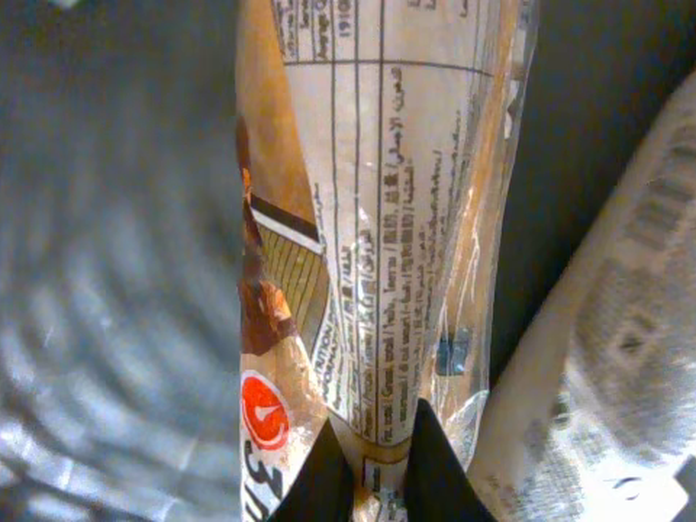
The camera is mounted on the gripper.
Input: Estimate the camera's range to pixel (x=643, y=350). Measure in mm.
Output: 116
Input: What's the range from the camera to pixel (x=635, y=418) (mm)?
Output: 116
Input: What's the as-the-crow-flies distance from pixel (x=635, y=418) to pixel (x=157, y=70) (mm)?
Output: 158
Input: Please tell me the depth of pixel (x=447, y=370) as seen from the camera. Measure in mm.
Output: 114
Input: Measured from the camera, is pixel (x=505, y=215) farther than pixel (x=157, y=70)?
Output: yes
